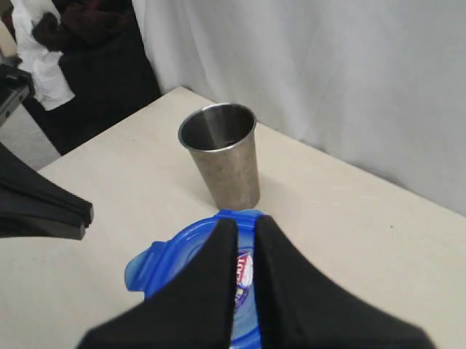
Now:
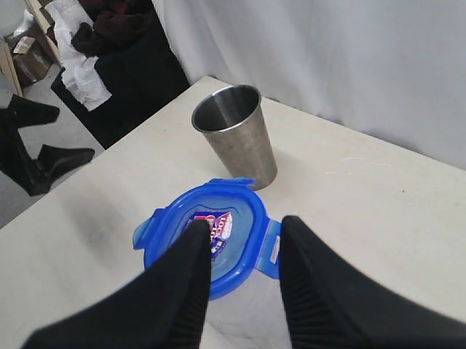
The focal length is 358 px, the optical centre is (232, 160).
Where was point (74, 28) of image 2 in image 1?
[37, 17]
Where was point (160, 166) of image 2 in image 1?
[128, 180]
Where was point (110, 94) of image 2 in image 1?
[73, 95]
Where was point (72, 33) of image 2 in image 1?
[33, 22]
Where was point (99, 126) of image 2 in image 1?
[56, 128]
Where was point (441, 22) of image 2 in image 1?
[451, 65]
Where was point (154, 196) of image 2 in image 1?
[123, 216]
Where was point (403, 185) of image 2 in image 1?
[390, 221]
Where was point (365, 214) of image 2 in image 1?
[353, 248]
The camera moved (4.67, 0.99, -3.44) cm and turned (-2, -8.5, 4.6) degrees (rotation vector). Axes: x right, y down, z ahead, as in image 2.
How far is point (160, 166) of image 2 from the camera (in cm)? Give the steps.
Same point in image 1: (128, 180)
Lens distortion: small
Corrected for the turn = (128, 180) rotated by (2, 8.5, -4.6) degrees = (185, 173)
Parallax in x = 185 − 160 = 25 px
Pixels from centre = 185 − 232 = -47 px
Depth = (focal length × move right − pixels from centre × move ahead) ÷ parallax = (358 × 4.67 − (-47) × (-3.44)) ÷ 25 = (1671.86 − 161.68) ÷ 25 = 1510.18 ÷ 25 = 60.4 cm
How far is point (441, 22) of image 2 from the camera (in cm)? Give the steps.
Same point in image 1: (451, 65)
Lens distortion: small
Corrected for the turn = (451, 65) rotated by (2, 8.5, -4.6) degrees = (525, 18)
Parallax in x = 525 − 441 = 84 px
Pixels from centre = 525 − 232 = 293 px
Depth = (focal length × move right − pixels from centre × move ahead) ÷ parallax = (358 × 4.67 − 293 × (-3.44)) ÷ 84 = (1671.86 − (-1007.92)) ÷ 84 = 2679.78 ÷ 84 = 31.9 cm
